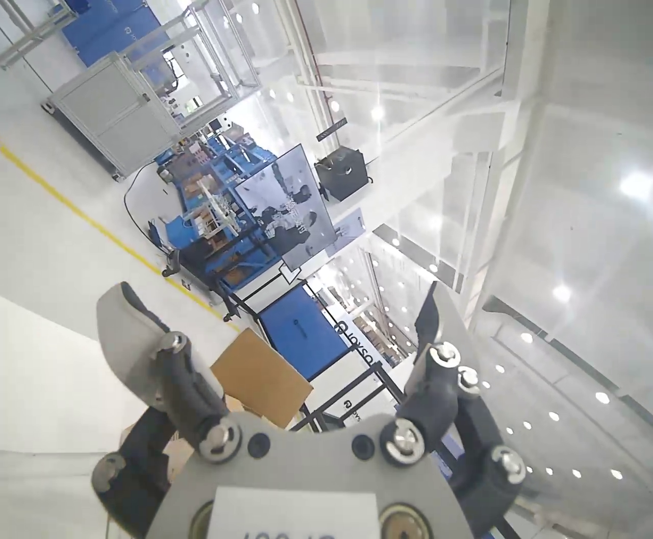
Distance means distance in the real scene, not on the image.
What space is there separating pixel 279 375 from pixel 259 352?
3.52 inches

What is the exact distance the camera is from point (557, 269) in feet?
21.673

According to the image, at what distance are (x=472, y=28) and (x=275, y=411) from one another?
8.791 metres

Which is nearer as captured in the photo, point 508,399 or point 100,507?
point 100,507

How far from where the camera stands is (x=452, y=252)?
365.88 inches

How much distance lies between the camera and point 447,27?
579.3 cm

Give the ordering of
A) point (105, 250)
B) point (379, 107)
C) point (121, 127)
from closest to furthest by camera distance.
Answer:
1. point (105, 250)
2. point (121, 127)
3. point (379, 107)

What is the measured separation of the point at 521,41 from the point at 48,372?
6.092 m

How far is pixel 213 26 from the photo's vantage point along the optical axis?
2.516 metres

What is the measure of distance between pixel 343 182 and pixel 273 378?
3.814 meters

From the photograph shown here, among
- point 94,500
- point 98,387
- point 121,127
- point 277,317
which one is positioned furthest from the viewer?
point 277,317

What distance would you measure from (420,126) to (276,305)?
4173mm

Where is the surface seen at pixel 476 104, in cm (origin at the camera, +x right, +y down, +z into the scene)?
(304.3, -312.2, 428.3)

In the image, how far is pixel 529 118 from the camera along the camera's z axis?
4582 mm

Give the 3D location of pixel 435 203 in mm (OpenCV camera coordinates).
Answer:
(4306, -2462, 8419)

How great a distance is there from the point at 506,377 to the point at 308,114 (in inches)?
568.86

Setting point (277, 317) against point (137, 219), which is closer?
point (137, 219)

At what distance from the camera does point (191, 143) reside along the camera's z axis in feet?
18.840

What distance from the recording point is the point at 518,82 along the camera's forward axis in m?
3.813

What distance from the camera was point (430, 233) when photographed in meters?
9.420

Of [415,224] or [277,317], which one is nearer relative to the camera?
[277,317]

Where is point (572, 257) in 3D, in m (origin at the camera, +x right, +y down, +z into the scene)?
(6.902, -0.439, 6.024)

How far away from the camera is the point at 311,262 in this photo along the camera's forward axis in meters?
4.190
